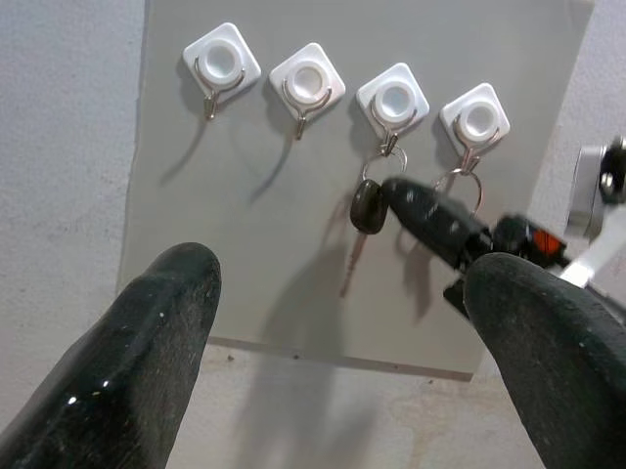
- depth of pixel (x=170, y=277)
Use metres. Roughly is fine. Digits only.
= 0.08
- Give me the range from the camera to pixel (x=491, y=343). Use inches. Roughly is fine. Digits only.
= 4
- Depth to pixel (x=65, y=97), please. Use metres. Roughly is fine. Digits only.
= 0.26
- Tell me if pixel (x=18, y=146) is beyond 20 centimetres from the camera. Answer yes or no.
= yes
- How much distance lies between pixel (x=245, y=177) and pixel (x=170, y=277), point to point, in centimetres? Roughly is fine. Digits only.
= 21
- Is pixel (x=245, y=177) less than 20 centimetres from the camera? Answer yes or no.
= no
